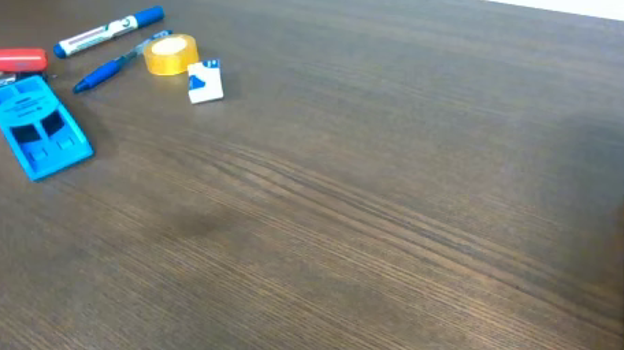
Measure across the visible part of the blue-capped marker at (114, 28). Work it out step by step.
Actual size ≈ 14.0 cm
Opposite edges: (54, 53), (162, 10)
Size in pixels = √((162 - 54)² + (53 - 10)²) = 116 px
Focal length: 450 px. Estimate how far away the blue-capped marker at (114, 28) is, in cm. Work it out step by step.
Depth = focal length · actual size / size in pixels = 450 · 14.0 / 116 = 54.3 cm
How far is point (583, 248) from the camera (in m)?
0.27
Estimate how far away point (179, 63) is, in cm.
45.6
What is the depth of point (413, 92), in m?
0.41
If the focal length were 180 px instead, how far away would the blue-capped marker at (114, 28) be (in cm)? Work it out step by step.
Depth = focal length · actual size / size in pixels = 180 · 14.0 / 116 = 21.7 cm
